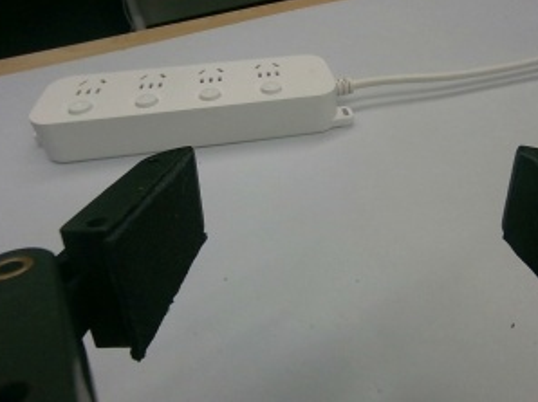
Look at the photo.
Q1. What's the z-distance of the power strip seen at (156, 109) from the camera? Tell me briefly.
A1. I'd say 10.0 in.

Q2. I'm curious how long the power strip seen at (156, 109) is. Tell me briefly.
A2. It measures roughly 7.7 in.

